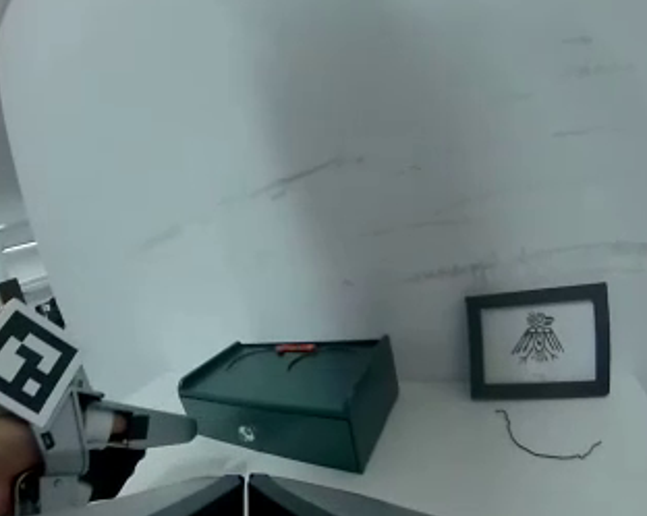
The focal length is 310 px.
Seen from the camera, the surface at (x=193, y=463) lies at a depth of 29.2 cm.
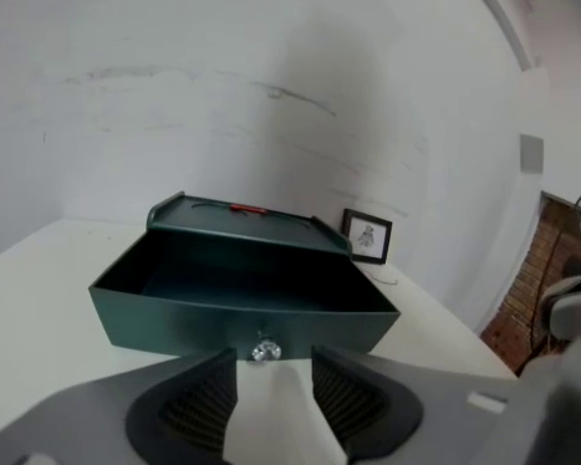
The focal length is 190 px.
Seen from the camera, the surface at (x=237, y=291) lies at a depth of 20.6 cm.
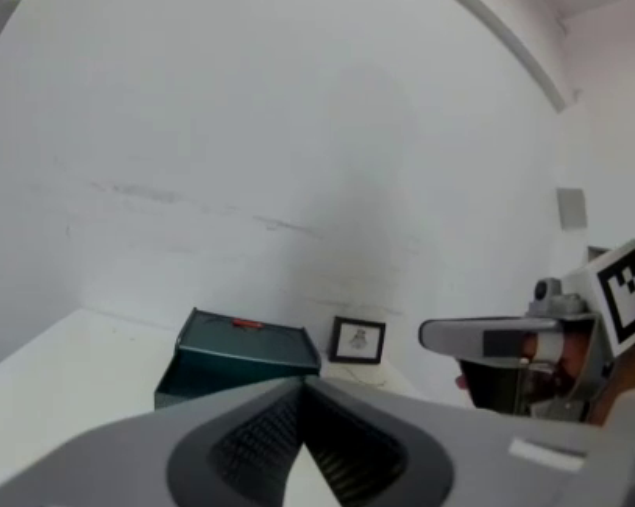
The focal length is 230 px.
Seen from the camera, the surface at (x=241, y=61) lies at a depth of 41.7 cm.
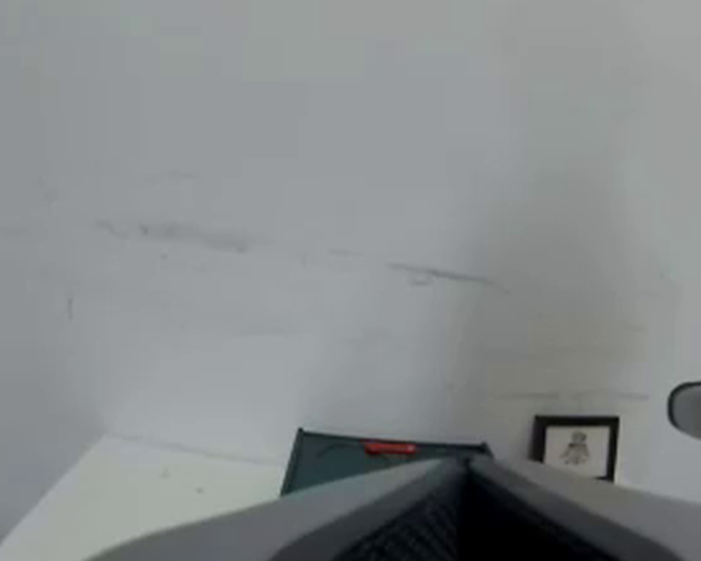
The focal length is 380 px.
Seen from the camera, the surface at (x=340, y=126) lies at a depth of 43.6 cm.
